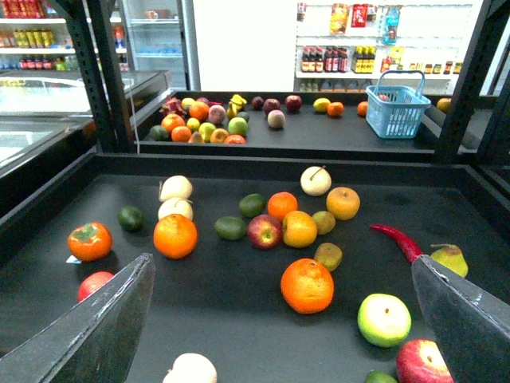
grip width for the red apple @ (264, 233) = 7.9 centimetres
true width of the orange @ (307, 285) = 10.0 centimetres
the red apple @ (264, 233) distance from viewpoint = 72.0 centimetres
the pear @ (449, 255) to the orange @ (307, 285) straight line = 31.6 centimetres
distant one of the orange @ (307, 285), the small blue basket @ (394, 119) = The small blue basket
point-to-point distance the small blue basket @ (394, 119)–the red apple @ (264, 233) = 99.3 centimetres
